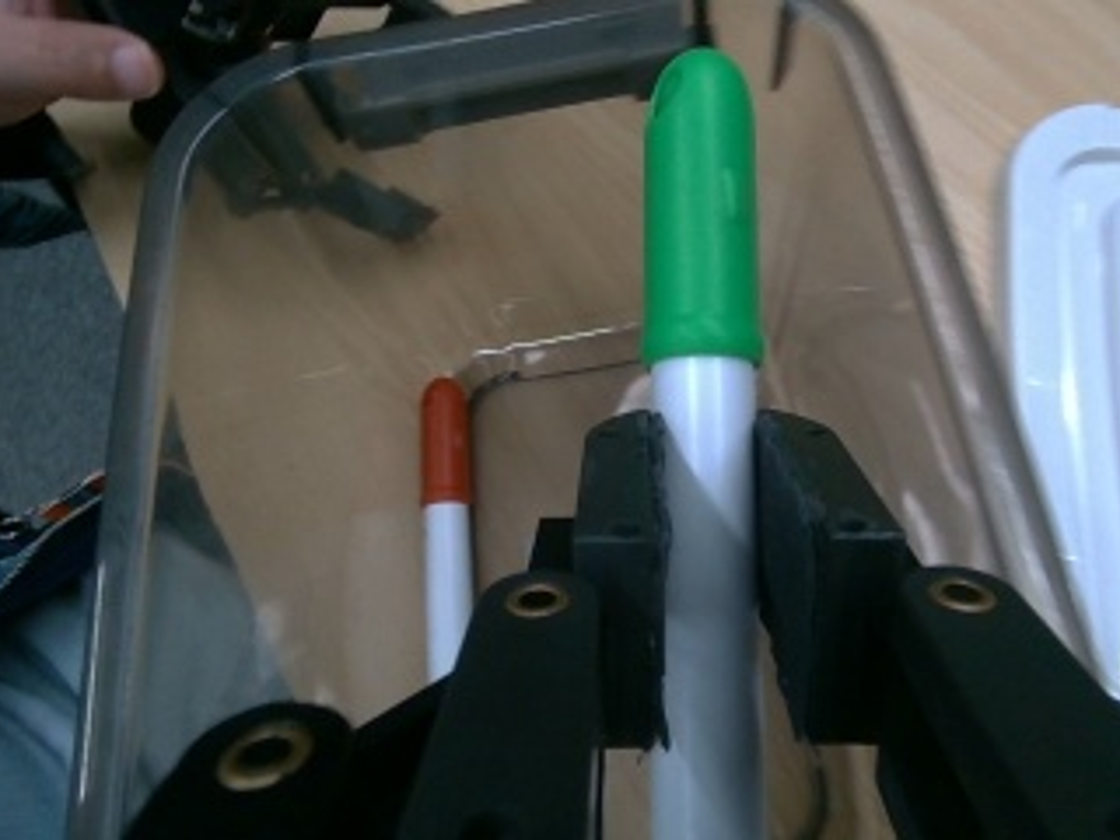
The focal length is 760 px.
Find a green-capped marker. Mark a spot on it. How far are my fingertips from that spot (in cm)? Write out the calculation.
Where the fingertips would meet: at (703, 464), depth ≈ 11.2 cm
Green-capped marker: at (705, 225), depth ≈ 11.2 cm
Ahead = object depth - fingertip depth = 11.2 - 11.2 = 0.0 cm
Right of the fingertips ≈ 0.0 cm
Down from the fingertips ≈ -3.5 cm
Straight-line distance = √(ahead² + right² + down²) = √(0.0² + 0.0² + (-3.5)²) = 3.5 cm
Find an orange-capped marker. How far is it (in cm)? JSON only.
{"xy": [446, 509], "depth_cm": 25.0}
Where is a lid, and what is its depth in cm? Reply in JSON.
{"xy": [1111, 351], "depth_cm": 25.7}
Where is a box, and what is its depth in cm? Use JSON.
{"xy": [148, 404], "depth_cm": 14.9}
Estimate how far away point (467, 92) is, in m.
0.19
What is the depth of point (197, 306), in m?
0.17
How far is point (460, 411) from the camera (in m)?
0.27
